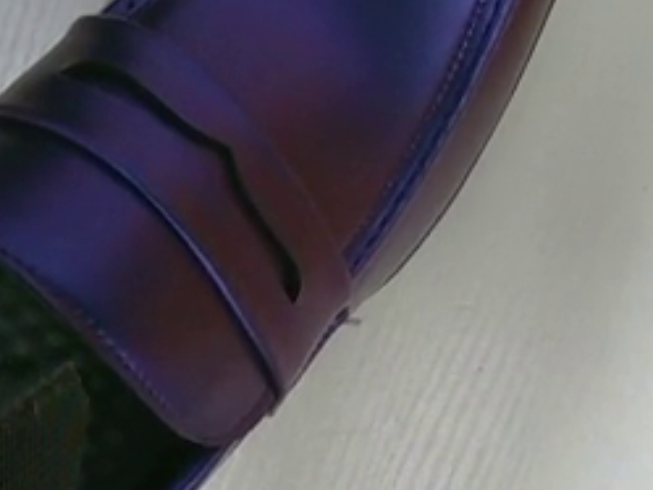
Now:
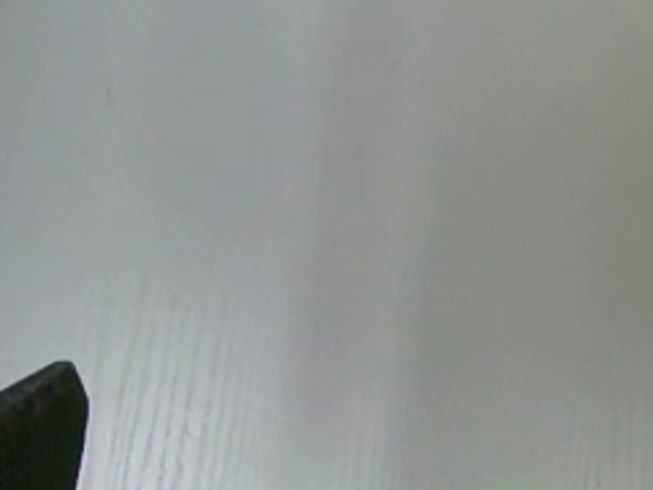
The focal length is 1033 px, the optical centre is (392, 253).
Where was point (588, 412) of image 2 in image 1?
out of view
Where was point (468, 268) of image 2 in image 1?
out of view
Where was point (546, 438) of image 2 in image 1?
out of view
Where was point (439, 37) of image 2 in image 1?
out of view
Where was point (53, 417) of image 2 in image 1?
on the gripper
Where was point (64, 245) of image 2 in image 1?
out of view
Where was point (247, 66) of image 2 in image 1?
out of view
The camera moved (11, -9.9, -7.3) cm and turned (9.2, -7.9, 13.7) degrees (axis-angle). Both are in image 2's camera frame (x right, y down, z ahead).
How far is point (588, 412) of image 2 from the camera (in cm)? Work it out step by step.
In image 1: out of view, so can't triangulate
Depth by eye ≈ 37.0 cm
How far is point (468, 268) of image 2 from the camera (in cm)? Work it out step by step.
In image 1: out of view, so can't triangulate
Depth by eye ≈ 37.1 cm
